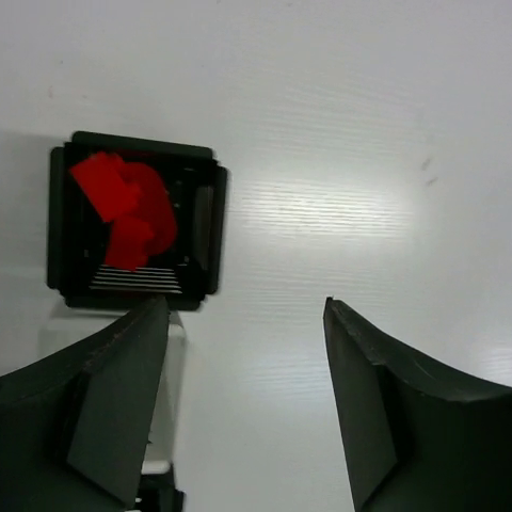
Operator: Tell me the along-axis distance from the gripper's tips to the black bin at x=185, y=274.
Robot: Something like 8.5 cm.
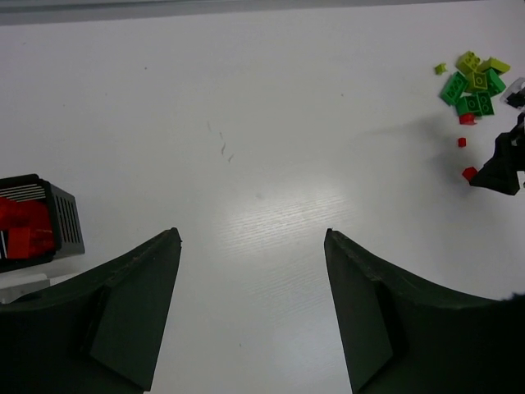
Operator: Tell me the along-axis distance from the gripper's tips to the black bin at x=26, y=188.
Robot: Something like 13.4 cm.
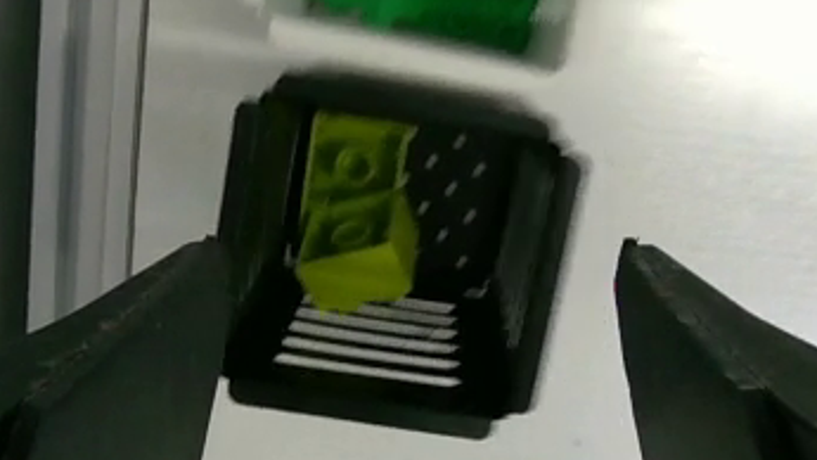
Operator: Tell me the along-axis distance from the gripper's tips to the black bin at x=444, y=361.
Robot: Something like 4.4 cm.
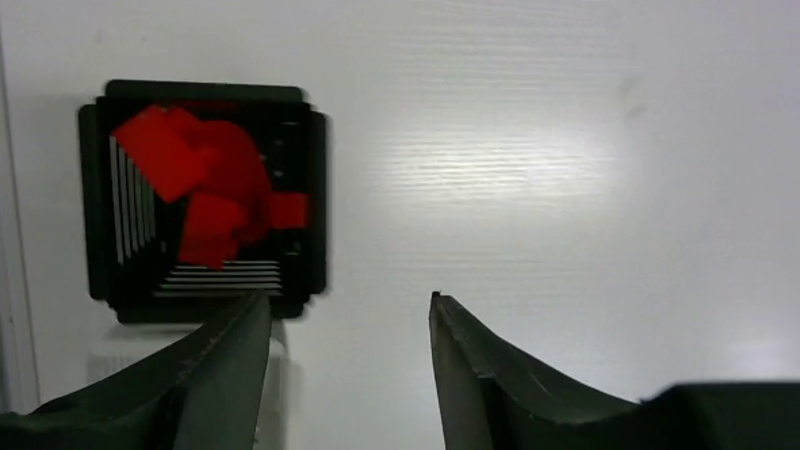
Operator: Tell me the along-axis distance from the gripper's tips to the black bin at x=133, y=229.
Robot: Something like 6.8 cm.
